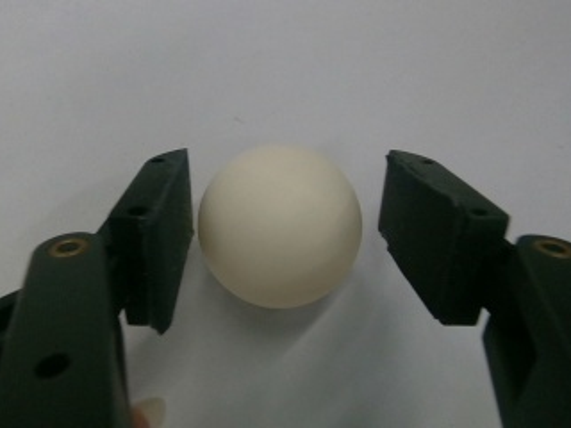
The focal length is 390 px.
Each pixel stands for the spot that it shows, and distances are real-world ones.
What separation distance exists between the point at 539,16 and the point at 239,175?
169 millimetres

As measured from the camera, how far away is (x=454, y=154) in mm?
138

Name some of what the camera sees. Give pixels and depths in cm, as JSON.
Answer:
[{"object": "cream-white ball", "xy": [281, 225], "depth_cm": 8.1}]

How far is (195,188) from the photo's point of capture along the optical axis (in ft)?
0.385

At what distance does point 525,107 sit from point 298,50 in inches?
3.50

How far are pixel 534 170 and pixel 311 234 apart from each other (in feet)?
0.339

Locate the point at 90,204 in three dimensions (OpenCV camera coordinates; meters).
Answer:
(-0.057, -0.003, 0.110)

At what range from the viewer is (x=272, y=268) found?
0.270 ft

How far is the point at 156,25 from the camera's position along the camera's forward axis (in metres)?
0.138

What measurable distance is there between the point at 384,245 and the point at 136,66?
0.102m

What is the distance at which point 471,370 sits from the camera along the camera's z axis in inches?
4.38

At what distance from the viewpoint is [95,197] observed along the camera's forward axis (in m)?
0.111

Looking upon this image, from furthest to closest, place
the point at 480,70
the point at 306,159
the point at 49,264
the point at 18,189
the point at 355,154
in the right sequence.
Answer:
the point at 480,70, the point at 355,154, the point at 18,189, the point at 306,159, the point at 49,264

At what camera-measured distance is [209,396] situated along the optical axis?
9.7cm

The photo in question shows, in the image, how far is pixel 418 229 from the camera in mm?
86

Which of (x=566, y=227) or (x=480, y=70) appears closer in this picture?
(x=566, y=227)

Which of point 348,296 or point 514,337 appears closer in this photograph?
point 514,337

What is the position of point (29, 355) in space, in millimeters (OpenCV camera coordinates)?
(-32, 18, 46)
